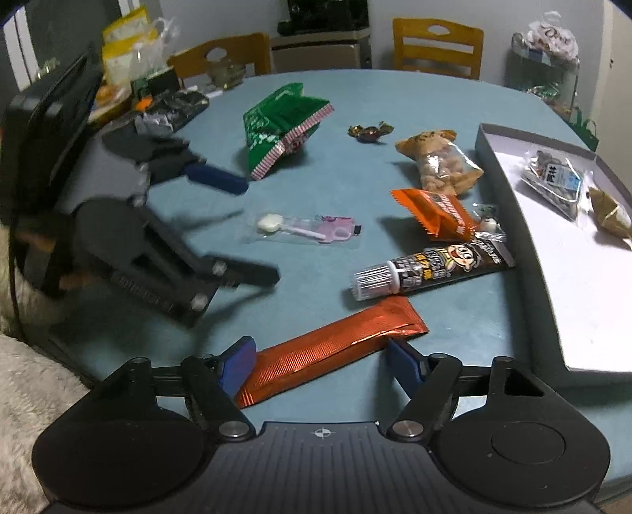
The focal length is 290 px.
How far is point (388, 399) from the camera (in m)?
0.151
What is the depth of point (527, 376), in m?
0.070
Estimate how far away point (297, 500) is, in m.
0.037
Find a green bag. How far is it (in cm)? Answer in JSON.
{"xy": [281, 122], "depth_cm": 28.1}
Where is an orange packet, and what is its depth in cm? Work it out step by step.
Pixel: (301, 359)
Edges: (317, 329), (334, 370)
Size in pixels = sqrt((334 - 317)^2 + (370 - 329)^2) = 44 px
Actual size: about 2.5 cm
Distance = focal length * actual size / size in pixels = 290 * 2.5 / 44 = 16.5 cm
